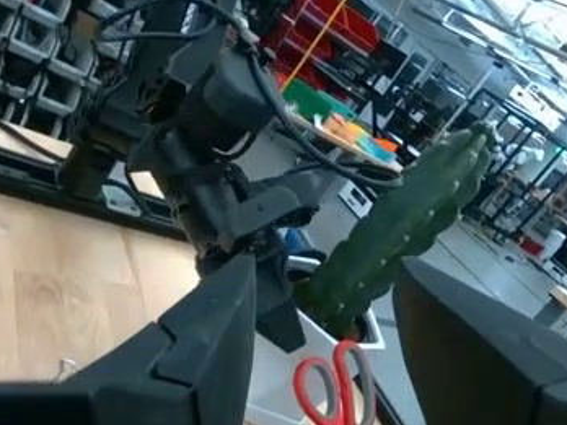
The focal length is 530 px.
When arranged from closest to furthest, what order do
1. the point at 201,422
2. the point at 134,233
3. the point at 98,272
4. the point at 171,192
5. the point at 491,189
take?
the point at 201,422
the point at 171,192
the point at 98,272
the point at 134,233
the point at 491,189

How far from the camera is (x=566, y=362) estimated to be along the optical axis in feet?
0.21

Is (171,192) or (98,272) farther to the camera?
(98,272)

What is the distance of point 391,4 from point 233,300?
5766 millimetres

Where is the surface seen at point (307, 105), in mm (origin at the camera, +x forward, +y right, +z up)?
(2708, 119, 558)

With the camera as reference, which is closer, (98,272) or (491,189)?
(98,272)

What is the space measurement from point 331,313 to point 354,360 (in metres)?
0.05

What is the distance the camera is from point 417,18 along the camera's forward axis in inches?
209.33

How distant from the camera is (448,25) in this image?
17.369 ft

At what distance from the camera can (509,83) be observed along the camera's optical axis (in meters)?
5.32

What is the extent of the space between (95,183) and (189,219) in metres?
0.29

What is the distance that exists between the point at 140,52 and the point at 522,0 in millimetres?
5448

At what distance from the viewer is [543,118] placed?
5.32 meters

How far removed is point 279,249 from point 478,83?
5.49 m

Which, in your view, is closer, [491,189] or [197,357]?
[197,357]

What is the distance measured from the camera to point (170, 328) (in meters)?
0.07

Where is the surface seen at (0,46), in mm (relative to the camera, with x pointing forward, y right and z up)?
(1873, -1039, 609)

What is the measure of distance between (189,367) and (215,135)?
1.172 ft

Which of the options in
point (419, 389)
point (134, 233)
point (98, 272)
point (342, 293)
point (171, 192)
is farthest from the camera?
point (134, 233)

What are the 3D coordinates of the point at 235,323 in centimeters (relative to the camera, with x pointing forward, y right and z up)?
(7.9, -0.7, -1.6)

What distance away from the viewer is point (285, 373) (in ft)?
1.69

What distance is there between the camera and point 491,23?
5.22 m

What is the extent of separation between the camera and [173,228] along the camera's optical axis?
0.73 metres
